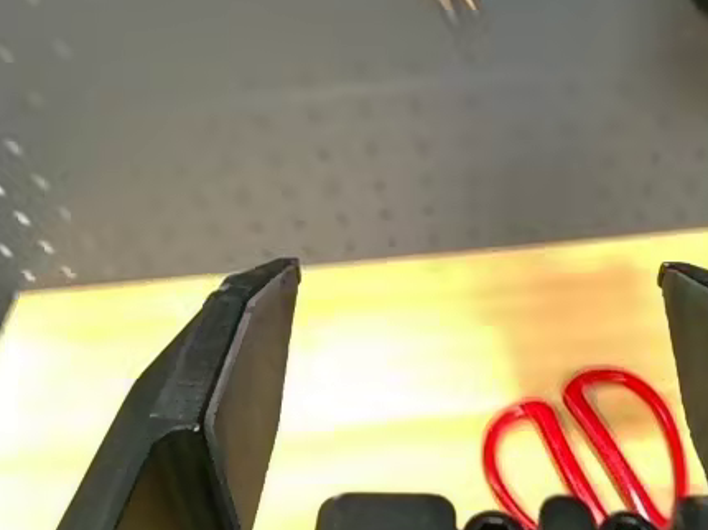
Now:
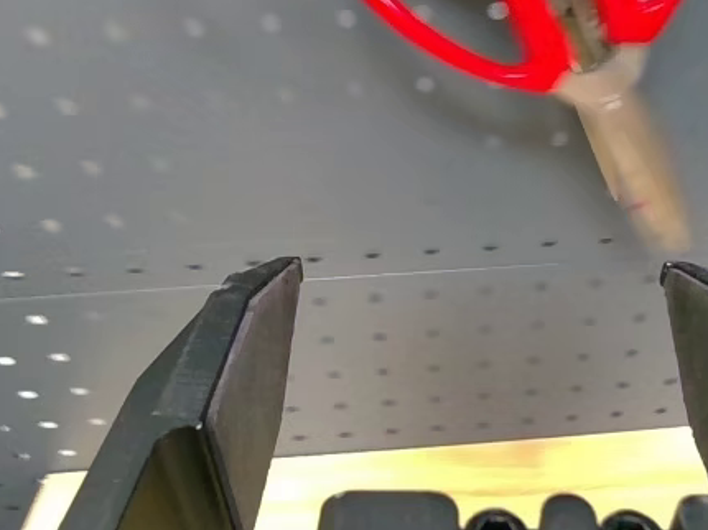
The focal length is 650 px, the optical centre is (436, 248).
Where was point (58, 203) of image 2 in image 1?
out of view
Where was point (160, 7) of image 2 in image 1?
out of view
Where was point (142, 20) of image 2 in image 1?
out of view
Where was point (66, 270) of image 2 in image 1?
out of view
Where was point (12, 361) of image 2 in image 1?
out of view
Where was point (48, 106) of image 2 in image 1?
out of view
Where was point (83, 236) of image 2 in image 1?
out of view
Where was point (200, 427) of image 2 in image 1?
on the gripper
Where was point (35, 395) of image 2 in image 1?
out of view
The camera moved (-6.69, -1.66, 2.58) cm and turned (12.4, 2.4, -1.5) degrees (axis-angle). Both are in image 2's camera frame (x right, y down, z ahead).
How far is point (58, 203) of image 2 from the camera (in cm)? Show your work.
In image 1: out of view, so can't triangulate
Depth by eye ≈ 24.0 cm
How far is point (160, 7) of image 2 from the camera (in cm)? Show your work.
In image 1: out of view, so can't triangulate
Depth by eye ≈ 19.9 cm
